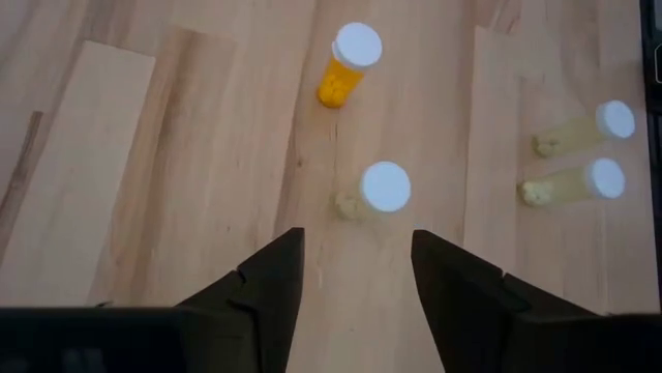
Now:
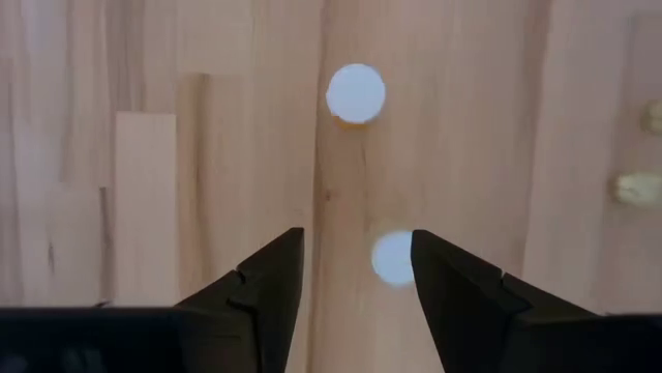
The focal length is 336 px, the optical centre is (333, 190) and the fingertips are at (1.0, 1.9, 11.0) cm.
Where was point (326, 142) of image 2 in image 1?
[303, 115]
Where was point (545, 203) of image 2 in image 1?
[477, 196]
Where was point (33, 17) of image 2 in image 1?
out of view
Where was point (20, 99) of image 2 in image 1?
out of view
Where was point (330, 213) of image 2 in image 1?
[299, 179]
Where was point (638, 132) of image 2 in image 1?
[531, 151]
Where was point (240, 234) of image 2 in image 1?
[202, 187]
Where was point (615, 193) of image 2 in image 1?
[523, 194]
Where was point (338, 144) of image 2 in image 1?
[313, 119]
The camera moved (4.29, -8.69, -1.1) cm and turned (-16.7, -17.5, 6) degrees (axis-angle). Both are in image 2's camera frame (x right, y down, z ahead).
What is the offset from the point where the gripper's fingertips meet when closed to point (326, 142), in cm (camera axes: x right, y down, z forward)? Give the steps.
Same point in image 1: (303, 115)
Lens distortion: small
With the camera's turn undone = (303, 115) rotated by (16.7, 17.5, -6) degrees = (395, -3)
Shift in y = -3 - 142 = -145 px
Pixels from centre = -3 - 190 = -193 px
Depth = (focal length * move down - pixels from centre * move ahead) / shift = (336 * (-8.69) - (-193) * (-1.1)) / (-145) = (-2919.84 - 212.3) / (-145) = -3132.14 / (-145) = 21.6 cm
Right of the camera = (x - centre x) * depth / focal length = (326 - 333) * 21.6 / 336 = -0.5 cm
Down from the camera = (y - centre y) * depth / focal length = (142 - 190) * 21.6 / 336 = -3.1 cm
Offset = (right, down, depth) - fingertips = (-0.5, -3.1, 21.6) - (1.0, 1.9, 11.0) = (-1.5, -5.0, 10.6) cm
Between the fingers? no
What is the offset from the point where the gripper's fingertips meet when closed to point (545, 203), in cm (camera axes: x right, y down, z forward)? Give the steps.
Same point in image 1: (477, 196)
Lens distortion: small
With the camera's turn undone = (477, 196) rotated by (16.7, 17.5, -6) degrees = (629, 59)
Shift in y = 59 - 203 = -144 px
Pixels from centre = 59 - 190 = -131 px
Depth = (focal length * move down - pixels from centre * move ahead) / shift = (336 * (-8.69) - (-131) * (-1.1)) / (-144) = (-2919.84 - 144.1) / (-144) = -3063.94 / (-144) = 21.3 cm
Right of the camera = (x - centre x) * depth / focal length = (545 - 333) * 21.3 / 336 = 13.4 cm
Down from the camera = (y - centre y) * depth / focal length = (203 - 190) * 21.3 / 336 = 0.8 cm
Offset = (right, down, depth) - fingertips = (13.4, 0.8, 21.3) - (1.0, 1.9, 11.0) = (12.4, -1.1, 10.3) cm
Between the fingers? no
